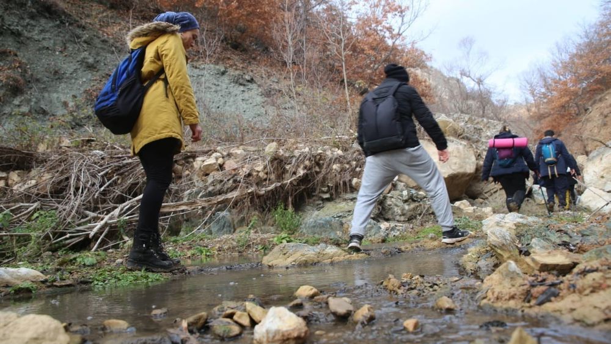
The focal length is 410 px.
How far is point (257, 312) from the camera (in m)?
1.82
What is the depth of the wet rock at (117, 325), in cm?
185.3
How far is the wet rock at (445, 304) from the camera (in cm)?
179.8
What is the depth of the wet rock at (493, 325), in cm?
152.9
